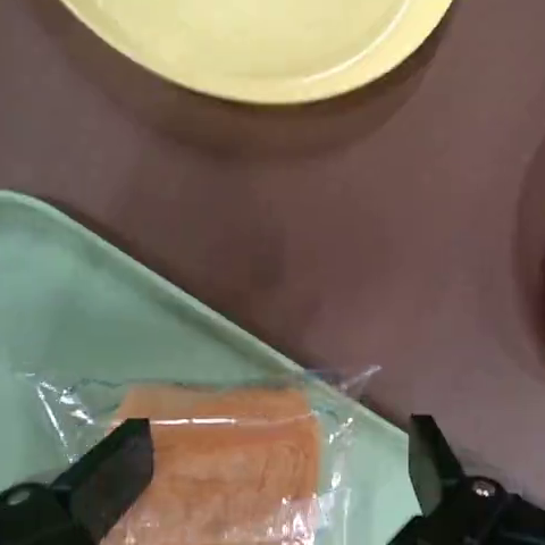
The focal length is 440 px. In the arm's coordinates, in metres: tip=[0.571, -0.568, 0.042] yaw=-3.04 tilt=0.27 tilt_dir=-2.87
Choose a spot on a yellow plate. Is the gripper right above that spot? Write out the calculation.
Yellow plate: at (265, 51)
Where the gripper would land: (268, 392)
Gap right in the picture ≈ 0.000 m
Gap up in the picture ≈ 0.142 m
Picture right, in the arm's axes = (cos(yaw), sin(yaw)) = (cos(-3.04), sin(-3.04)) = (-0.995, -0.101)
Picture up, in the arm's axes = (-sin(yaw), cos(yaw)) = (0.101, -0.995)
Move = gap right × picture right + gap up × picture up = 0.000 × (-0.995, -0.101) + 0.142 × (0.101, -0.995) = (0.014, -0.141) m
Target = tip + move = (0.571, -0.568) + (0.014, -0.141) = (0.585, -0.709) m
Length of the move = √(0.014² + (-0.141)²) = 0.142 m
Lined up (within 0.02 m)? 0.142 ≥ 0.02, so no
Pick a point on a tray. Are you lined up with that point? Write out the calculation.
Tray: at (40, 295)
Where the gripper would land: (268, 392)
Gap right in the picture ≈ -0.088 m
Gap up in the picture ≈ 0.043 m
Picture right, in the arm's axes = (cos(yaw), sin(yaw)) = (cos(-3.04), sin(-3.04)) = (-0.995, -0.101)
Picture up, in the arm's axes = (-sin(yaw), cos(yaw)) = (0.101, -0.995)
Move = gap right × picture right + gap up × picture up = -0.088 × (-0.995, -0.101) + 0.043 × (0.101, -0.995) = (0.092, -0.034) m
Target = tip + move = (0.571, -0.568) + (0.092, -0.034) = (0.663, -0.602) m
Length of the move = √(0.092² + (-0.034)²) = 0.098 m
Lined up (within 0.02 m)? 0.098 ≥ 0.02, so no
